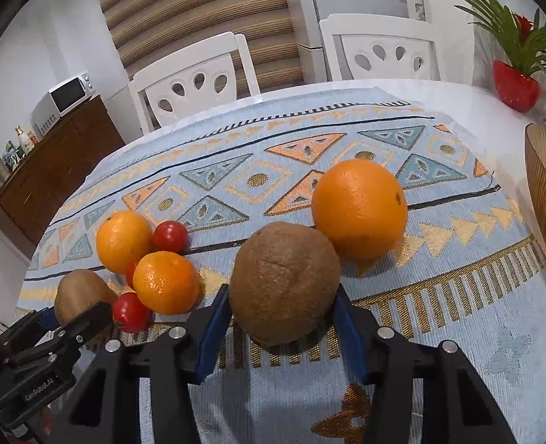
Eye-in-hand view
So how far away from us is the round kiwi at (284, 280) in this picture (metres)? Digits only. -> 0.092
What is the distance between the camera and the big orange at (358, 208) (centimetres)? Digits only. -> 10.7
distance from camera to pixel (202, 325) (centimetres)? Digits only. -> 8.2
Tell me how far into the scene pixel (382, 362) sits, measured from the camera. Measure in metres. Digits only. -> 0.061
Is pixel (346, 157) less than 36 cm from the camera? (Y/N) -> Y
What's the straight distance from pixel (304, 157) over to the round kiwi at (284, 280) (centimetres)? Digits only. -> 14.6
